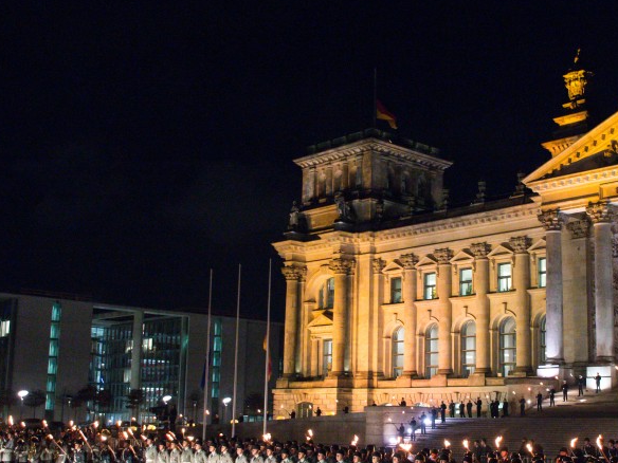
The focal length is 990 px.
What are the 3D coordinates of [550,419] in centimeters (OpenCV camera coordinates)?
(992, 772, 3964)

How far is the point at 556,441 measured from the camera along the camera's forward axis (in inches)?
1439

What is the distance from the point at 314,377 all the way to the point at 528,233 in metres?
19.7

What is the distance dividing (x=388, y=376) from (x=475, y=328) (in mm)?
7579

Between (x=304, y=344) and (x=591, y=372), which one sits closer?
(x=591, y=372)

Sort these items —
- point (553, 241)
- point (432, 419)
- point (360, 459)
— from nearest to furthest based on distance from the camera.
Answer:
point (360, 459) → point (432, 419) → point (553, 241)

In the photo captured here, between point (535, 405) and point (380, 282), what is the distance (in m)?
21.1

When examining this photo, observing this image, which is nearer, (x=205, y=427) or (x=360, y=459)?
(x=360, y=459)

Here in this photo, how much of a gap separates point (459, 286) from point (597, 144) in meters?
17.7

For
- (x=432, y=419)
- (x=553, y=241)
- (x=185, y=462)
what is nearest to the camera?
(x=185, y=462)

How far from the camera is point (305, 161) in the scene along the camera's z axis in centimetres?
7691

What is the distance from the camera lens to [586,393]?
4729 centimetres

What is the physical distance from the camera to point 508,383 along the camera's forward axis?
57497mm

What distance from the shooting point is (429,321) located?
218 feet

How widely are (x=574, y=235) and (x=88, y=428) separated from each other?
87.6ft

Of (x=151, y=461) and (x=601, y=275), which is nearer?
(x=151, y=461)

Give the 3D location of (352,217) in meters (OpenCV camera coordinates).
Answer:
(3.23, -1.03, 71.50)

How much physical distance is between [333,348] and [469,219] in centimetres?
1393

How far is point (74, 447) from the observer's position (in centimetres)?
3507

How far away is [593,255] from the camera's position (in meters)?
52.0

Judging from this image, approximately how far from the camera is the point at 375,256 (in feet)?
231

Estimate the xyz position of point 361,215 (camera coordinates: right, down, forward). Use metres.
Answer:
(3.87, -1.19, 71.93)

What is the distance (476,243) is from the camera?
63.9 m
